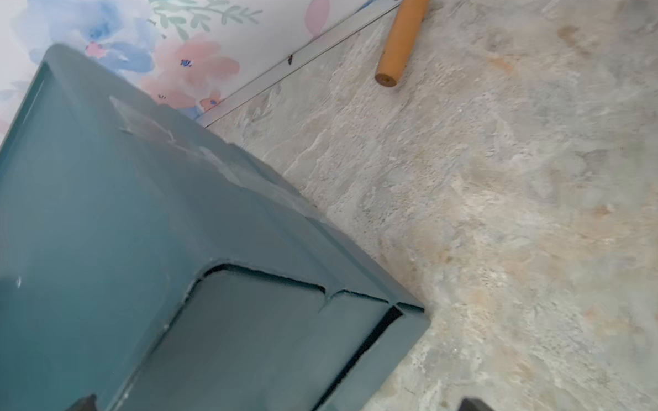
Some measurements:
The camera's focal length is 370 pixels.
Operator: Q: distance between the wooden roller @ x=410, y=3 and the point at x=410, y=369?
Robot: Close to 29.1 centimeters.
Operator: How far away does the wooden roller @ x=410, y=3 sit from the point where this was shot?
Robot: 34.7 centimeters from the camera.
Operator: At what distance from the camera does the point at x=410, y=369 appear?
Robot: Depth: 28.5 centimeters.
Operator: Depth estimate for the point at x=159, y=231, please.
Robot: About 11.5 centimeters.
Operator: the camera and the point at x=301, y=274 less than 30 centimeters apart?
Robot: Yes.
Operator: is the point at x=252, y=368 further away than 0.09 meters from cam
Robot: Yes.
